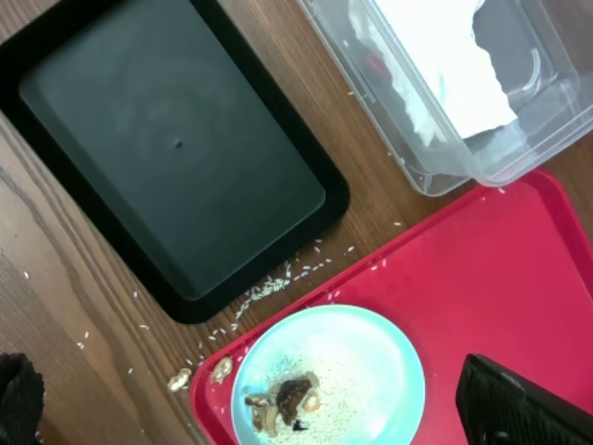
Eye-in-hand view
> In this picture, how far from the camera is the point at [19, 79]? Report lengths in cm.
34.9 centimeters
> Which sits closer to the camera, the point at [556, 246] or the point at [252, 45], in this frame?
the point at [252, 45]
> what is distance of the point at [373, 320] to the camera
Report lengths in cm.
42.8 centimeters
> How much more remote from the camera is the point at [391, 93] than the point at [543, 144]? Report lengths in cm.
5.1 centimeters
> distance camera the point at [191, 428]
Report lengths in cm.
41.1 centimeters
